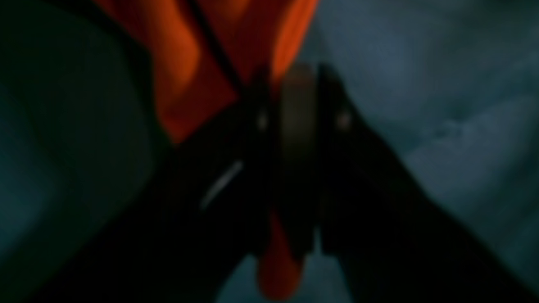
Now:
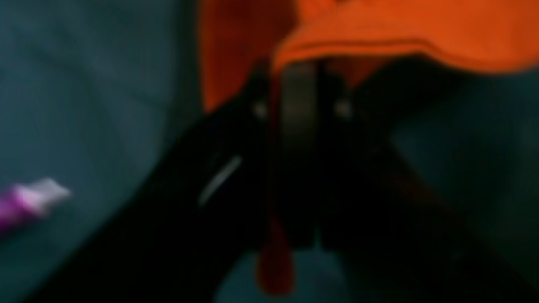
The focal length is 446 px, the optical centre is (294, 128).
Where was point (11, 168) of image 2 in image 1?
out of view
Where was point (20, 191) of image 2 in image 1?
out of view
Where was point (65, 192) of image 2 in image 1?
out of view
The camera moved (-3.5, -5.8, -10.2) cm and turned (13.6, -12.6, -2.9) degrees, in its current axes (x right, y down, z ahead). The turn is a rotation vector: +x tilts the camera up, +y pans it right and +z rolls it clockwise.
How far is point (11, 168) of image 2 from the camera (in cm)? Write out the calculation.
In image 1: out of view, so can't triangulate
Depth ≈ 25.3 cm
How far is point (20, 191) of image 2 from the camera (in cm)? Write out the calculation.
In image 1: out of view, so can't triangulate
Depth ≈ 24.5 cm
